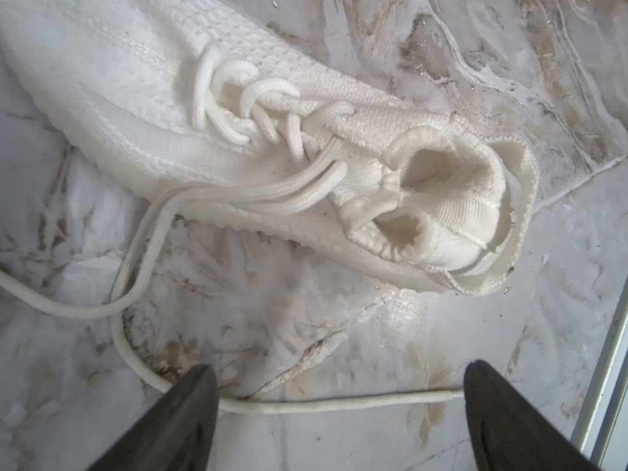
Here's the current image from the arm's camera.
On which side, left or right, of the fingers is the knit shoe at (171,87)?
left
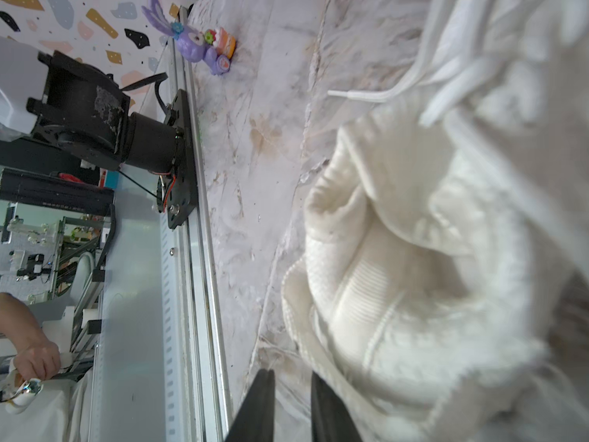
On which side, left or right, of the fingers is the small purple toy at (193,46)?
left
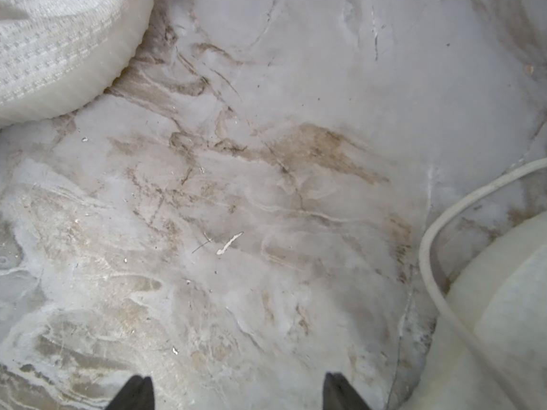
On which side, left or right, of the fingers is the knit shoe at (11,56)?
left
